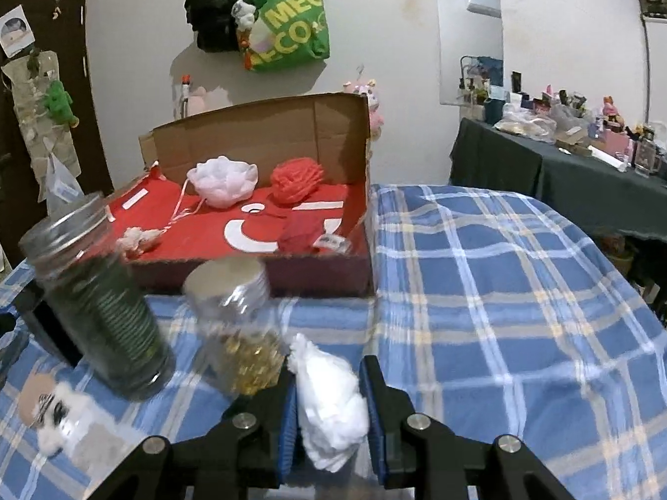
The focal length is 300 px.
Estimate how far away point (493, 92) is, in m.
0.867
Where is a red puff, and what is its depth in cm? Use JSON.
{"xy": [296, 179], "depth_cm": 36.8}
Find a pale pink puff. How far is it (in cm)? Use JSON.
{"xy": [222, 181], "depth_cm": 36.5}
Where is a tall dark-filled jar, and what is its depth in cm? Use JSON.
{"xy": [100, 301], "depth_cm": 12.6}
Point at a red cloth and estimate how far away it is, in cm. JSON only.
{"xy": [299, 234], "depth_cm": 26.1}
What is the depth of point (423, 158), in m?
1.202
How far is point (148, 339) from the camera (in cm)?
16.1
